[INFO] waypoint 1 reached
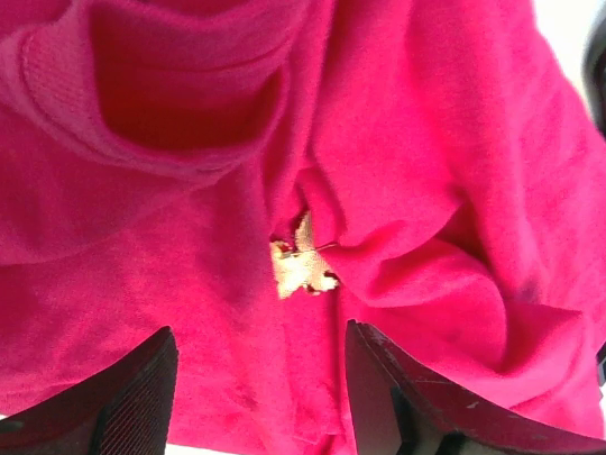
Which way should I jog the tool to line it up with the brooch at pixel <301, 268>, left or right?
Right

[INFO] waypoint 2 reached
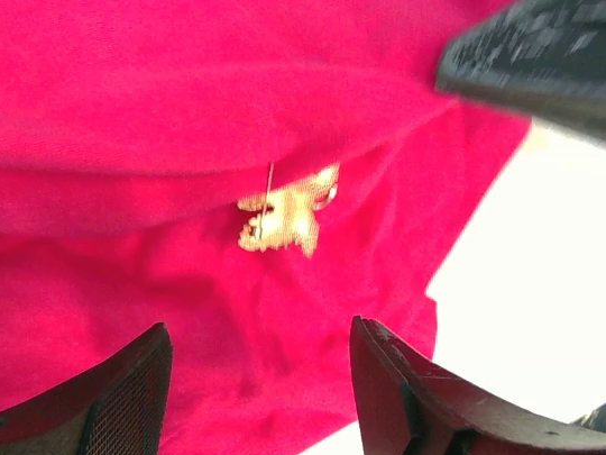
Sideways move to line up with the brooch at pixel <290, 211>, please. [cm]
0.9 centimetres right

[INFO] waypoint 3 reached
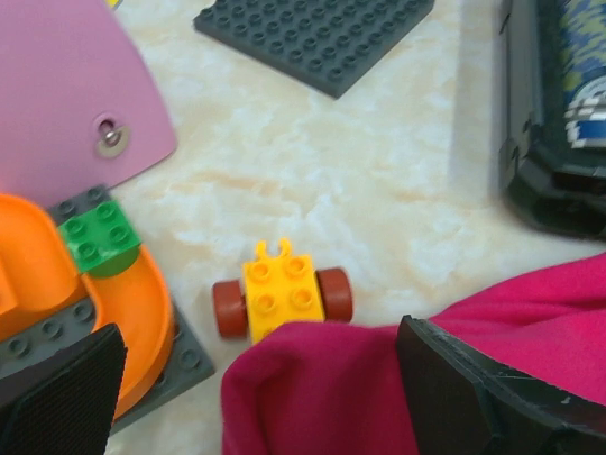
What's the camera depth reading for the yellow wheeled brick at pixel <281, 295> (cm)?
21.1 centimetres

